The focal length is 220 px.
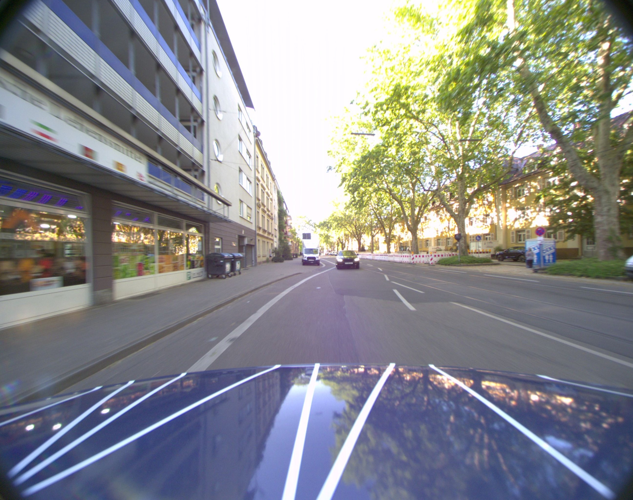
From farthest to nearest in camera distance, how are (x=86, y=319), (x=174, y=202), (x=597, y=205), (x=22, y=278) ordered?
1. (x=597, y=205)
2. (x=174, y=202)
3. (x=86, y=319)
4. (x=22, y=278)

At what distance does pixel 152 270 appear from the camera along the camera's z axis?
26.9 feet

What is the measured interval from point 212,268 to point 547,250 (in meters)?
22.8

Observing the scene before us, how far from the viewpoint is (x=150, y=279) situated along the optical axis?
807 centimetres

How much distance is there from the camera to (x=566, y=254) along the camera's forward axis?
23.5m

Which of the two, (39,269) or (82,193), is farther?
(82,193)

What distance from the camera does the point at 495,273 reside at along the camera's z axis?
625 inches

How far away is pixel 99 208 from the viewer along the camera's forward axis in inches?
236

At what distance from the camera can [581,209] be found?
1787 cm

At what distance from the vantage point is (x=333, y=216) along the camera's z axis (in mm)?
62286

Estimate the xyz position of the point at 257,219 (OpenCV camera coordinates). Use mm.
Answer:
(-6911, -3748, 25381)

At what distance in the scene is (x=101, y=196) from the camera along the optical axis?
237 inches

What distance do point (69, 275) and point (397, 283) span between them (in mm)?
11427

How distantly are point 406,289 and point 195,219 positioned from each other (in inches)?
396

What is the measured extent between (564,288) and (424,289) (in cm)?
560

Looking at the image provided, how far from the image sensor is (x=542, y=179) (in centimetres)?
2580

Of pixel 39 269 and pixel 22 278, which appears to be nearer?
pixel 22 278

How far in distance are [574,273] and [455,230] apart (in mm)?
31398

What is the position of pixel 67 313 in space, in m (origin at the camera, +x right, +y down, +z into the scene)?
(-5.93, 1.44, 5.26)

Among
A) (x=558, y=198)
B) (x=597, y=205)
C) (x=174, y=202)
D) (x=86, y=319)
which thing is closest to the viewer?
(x=86, y=319)

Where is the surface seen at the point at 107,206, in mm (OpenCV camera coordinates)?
(-5861, -1269, 6206)

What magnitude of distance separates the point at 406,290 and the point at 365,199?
27.6 m
